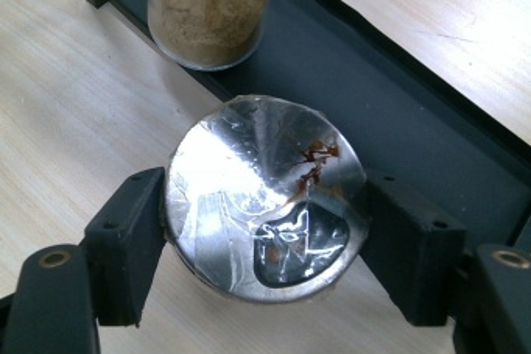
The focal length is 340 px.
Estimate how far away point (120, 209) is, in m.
0.079
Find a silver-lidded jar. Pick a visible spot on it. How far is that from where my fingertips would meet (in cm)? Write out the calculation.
Where the fingertips would meet: pixel (255, 192), depth: about 11.2 cm
Silver-lidded jar: pixel (265, 175), depth: about 8.7 cm
Ahead = object depth - fingertip depth = 8.7 - 11.2 = -2.5 cm
Right of the fingertips: about 0.0 cm
Down from the fingertips: about -0.6 cm
Distance = sqrt(ahead^2 + right^2 + down^2) = sqrt((-2.5)^2 + 0.0^2 + (-0.6)^2) = 2.6 cm
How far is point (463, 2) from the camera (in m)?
0.211
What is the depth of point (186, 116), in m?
0.175
